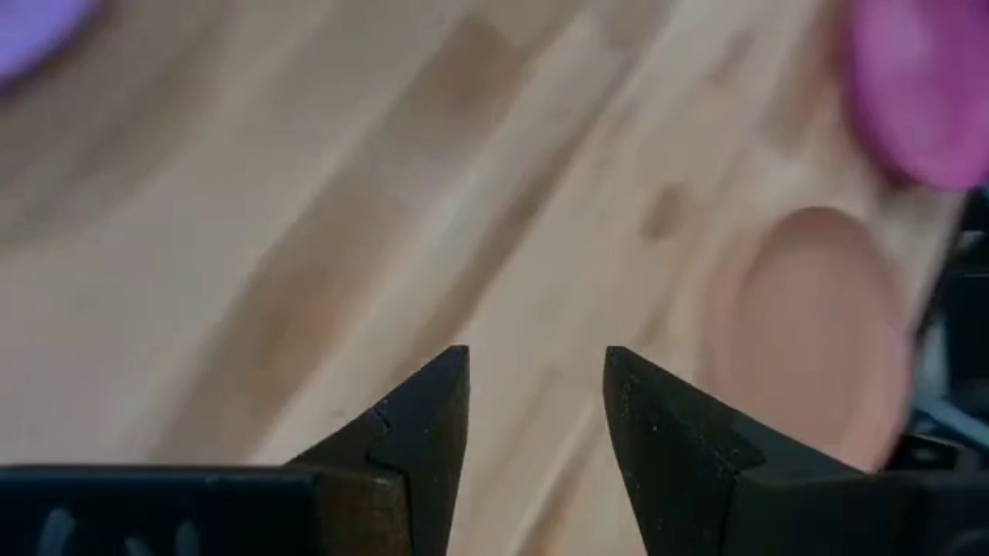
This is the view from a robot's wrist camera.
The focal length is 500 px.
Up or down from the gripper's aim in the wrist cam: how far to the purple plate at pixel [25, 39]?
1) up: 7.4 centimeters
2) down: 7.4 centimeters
1
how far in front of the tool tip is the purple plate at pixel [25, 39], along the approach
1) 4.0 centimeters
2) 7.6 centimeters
2
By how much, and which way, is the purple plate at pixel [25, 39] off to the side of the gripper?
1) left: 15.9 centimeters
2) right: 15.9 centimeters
1
